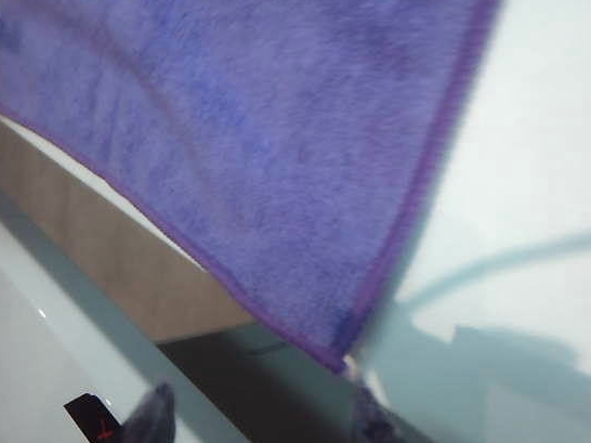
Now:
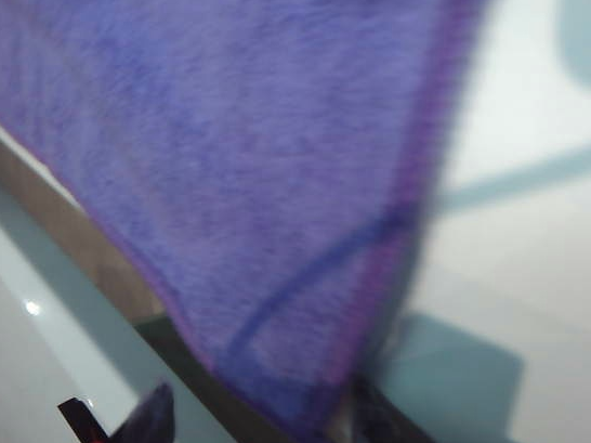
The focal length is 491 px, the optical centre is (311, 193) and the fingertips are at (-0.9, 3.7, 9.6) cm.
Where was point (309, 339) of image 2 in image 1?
[345, 283]
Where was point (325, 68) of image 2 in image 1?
[368, 109]
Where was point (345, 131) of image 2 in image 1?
[378, 148]
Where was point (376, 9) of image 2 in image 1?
[408, 75]
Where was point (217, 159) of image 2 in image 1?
[277, 168]
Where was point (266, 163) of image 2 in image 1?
[317, 171]
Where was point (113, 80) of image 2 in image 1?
[201, 111]
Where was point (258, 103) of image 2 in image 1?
[316, 130]
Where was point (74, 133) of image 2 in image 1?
[144, 152]
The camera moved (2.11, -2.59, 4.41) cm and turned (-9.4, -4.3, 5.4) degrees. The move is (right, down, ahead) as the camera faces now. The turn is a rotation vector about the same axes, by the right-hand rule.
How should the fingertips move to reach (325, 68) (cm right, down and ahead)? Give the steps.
In image 1: (368, 109)
Lens distortion: small
Corrected for the turn = (368, 109) rotated by (9.4, 4.3, -5.4) degrees = (397, 14)
Shift in x = 397 − 325 = 72 px
Pixels from centre = 397 − 311 = 86 px
Depth = (focal length × move right − pixels from centre × move ahead) ÷ shift = (491 × 2.11 − 86 × 4.41) ÷ 72 = (1036.01 − 379.26) ÷ 72 = 656.75 ÷ 72 = 9.1 cm
Right of the camera = (x − centre x) × depth ÷ focal length = (325 − 311) × 9.1 ÷ 491 = 0.3 cm
Down from the camera = (y − centre y) × depth ÷ focal length = (68 − 193) × 9.1 ÷ 491 = -2.3 cm
From the fingertips = (right, down, depth) − fingertips = (0.3, -2.3, 9.1) − (-0.9, 3.7, 9.6) = (1.2, -6.0, -0.5) cm
Between the fingers? no
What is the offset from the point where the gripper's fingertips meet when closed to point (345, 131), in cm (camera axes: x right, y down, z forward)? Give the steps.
In image 1: (378, 148)
Lens distortion: small
Corrected for the turn = (378, 148) rotated by (9.4, 4.3, -5.4) degrees = (410, 55)
Shift in y = 55 − 131 = -76 px
Pixels from centre = 55 − 193 = -138 px
Depth = (focal length × move down − pixels from centre × move ahead) ÷ shift = (491 × (-2.59) − (-138) × 4.41) ÷ (-76) = (-1271.69 − (-608.58)) ÷ (-76) = -663.11 ÷ (-76) = 8.7 cm
Right of the camera = (x − centre x) × depth ÷ focal length = (345 − 311) × 8.7 ÷ 491 = 0.6 cm
Down from the camera = (y − centre y) × depth ÷ focal length = (131 − 193) × 8.7 ÷ 491 = -1.1 cm
From the fingertips = (right, down, depth) − fingertips = (0.6, -1.1, 8.7) − (-0.9, 3.7, 9.6) = (1.5, -4.8, -0.9) cm
Between the fingers? no
